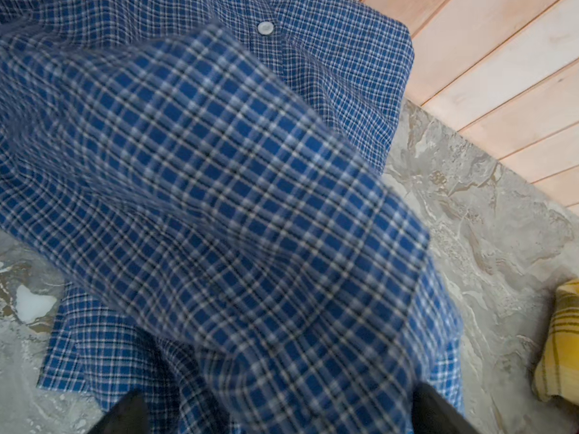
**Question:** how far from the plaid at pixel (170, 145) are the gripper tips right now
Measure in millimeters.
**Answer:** 81

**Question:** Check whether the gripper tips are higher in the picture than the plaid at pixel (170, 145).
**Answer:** no

